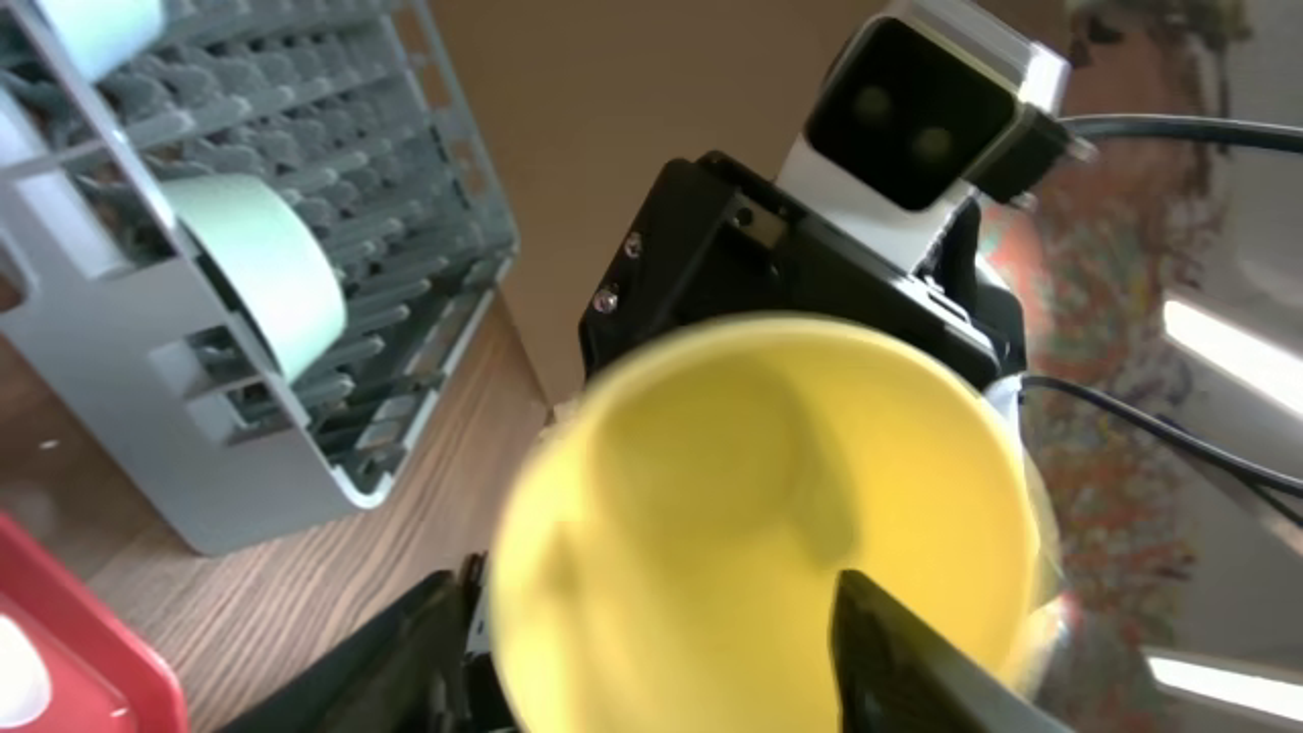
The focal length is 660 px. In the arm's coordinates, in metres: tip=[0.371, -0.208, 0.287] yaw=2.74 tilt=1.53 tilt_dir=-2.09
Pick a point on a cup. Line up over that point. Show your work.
Cup: pixel (251, 233)
Where the gripper would land: left of the picture
Offset right in the picture ≈ -0.028 m (as if seen from straight overhead; perspective puts the point's pixel right of the landing spot)
Offset up in the picture ≈ 0.225 m
Picture right, in the arm's axes = (cos(yaw), sin(yaw)) = (cos(2.74), sin(2.74)) = (-0.920, 0.391)
Picture up, in the arm's axes = (-sin(yaw), cos(yaw)) = (-0.391, -0.920)
Move = offset right × picture right + offset up × picture up = -0.028 × (-0.920, 0.391) + 0.225 × (-0.391, -0.920) = (-0.062, -0.218) m
New position = tip + move = (0.371, -0.208) + (-0.062, -0.218) = (0.309, -0.426) m
Length of the move = √((-0.062)² + (-0.218)²) = 0.227 m
Already lined up (within 0.02 m)? 0.227 ≥ 0.02, so no
